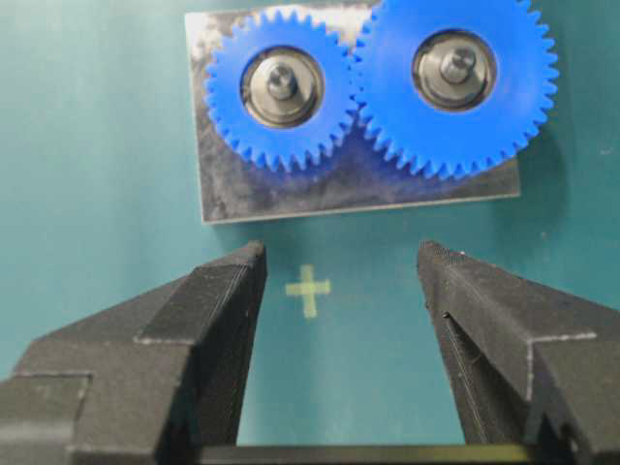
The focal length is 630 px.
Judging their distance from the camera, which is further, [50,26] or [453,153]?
[50,26]

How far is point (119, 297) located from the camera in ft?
1.04

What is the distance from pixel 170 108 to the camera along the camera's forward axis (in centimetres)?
31.9

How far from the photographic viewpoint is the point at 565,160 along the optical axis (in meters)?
0.31

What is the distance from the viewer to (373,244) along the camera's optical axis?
12.38 inches

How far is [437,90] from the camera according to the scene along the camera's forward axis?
0.821ft

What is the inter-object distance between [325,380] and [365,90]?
144 millimetres

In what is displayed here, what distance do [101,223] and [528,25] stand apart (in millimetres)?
218

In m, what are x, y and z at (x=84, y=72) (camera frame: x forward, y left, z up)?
(0.321, 0.113, 0.087)

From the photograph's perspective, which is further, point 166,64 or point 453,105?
point 166,64

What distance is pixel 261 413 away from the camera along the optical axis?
0.31 m

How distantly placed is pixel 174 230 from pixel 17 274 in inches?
3.28

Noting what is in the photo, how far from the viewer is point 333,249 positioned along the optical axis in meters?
0.32

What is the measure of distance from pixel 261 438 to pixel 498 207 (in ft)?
0.54

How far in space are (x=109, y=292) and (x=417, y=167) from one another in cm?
16.7

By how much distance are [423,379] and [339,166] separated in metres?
0.11

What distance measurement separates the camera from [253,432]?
12.34 inches

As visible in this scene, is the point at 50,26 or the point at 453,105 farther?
the point at 50,26

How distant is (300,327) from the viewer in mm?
314

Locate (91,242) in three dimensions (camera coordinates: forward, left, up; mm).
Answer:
(319, 109, -1)

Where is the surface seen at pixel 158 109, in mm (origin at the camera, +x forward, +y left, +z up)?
(319, 75, 67)
